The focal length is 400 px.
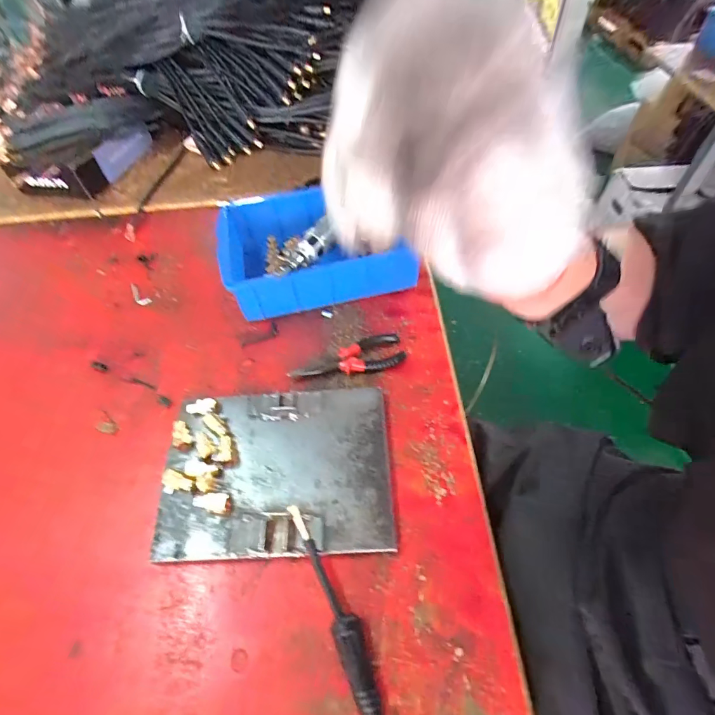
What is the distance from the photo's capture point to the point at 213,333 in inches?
23.57

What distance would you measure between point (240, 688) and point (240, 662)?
0.018 metres

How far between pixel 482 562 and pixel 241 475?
0.898 ft

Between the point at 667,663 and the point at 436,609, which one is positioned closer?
the point at 667,663

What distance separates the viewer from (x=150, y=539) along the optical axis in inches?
17.09

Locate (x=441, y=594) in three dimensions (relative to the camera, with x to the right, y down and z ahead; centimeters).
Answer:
(8.2, 23.2, 39.4)

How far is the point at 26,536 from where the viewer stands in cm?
43.4

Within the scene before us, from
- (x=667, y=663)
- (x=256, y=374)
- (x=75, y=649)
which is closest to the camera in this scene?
(x=667, y=663)

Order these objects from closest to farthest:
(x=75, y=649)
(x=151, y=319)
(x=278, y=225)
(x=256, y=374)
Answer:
(x=75, y=649)
(x=256, y=374)
(x=151, y=319)
(x=278, y=225)

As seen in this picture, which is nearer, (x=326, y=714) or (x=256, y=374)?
(x=326, y=714)

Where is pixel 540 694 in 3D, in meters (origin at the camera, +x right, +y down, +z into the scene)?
(0.158, 0.290, 0.346)

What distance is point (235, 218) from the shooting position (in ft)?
2.184

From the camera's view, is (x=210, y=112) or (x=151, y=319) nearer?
(x=151, y=319)

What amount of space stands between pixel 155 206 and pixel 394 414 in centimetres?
66.4

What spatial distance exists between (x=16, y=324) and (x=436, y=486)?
2.164ft

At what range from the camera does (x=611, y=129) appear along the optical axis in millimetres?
1954

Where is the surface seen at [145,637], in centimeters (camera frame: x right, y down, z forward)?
(-20.1, 26.6, 38.1)

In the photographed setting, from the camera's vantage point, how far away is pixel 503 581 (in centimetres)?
39.6

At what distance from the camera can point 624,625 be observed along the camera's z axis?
1.122 ft

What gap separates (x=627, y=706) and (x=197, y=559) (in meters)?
0.397

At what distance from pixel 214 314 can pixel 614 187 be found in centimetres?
165.8

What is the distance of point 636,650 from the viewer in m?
0.330

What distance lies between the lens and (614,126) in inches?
76.40
